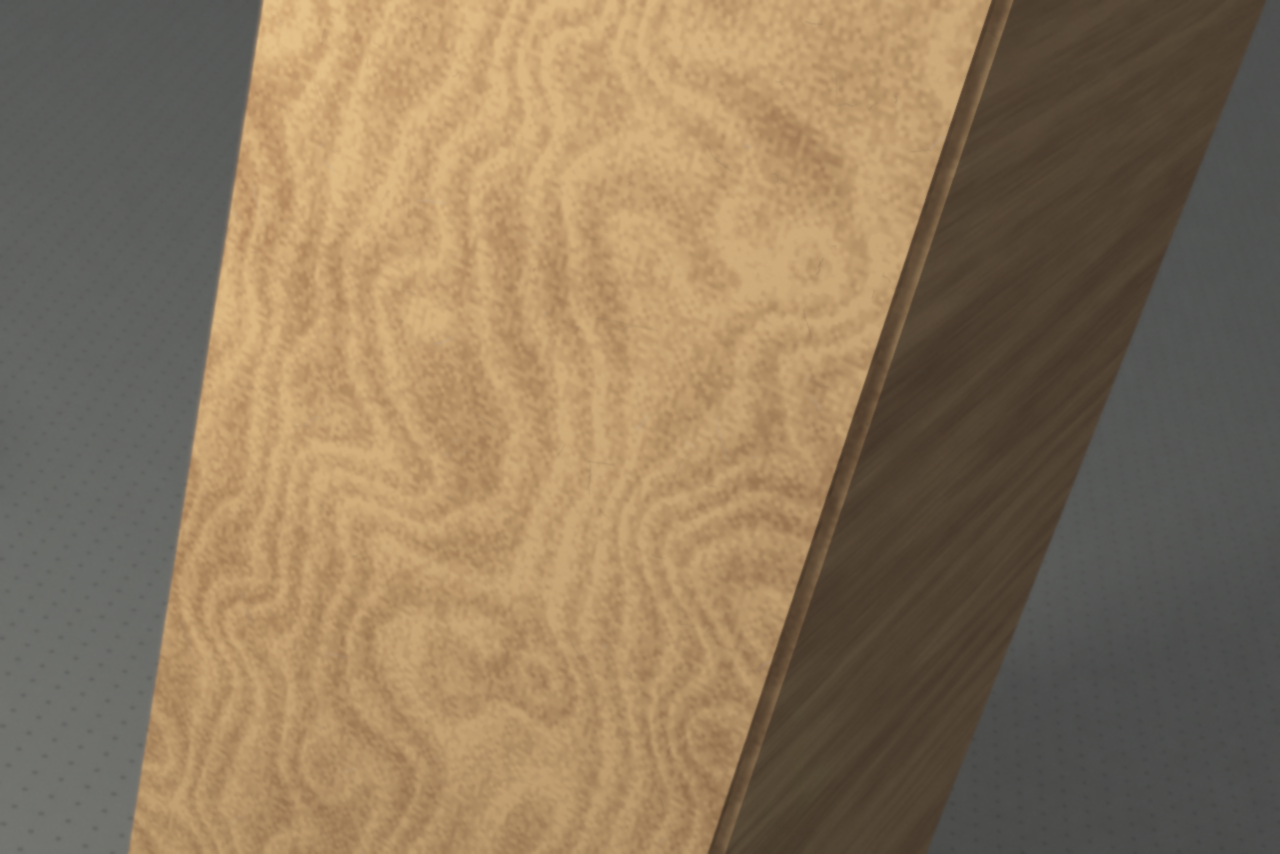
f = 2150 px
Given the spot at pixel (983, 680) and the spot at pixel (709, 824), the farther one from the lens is the spot at pixel (983, 680).
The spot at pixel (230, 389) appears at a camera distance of 593 mm.
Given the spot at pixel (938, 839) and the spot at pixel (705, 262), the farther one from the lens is the spot at pixel (938, 839).
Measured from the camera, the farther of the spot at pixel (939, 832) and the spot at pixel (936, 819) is the spot at pixel (939, 832).
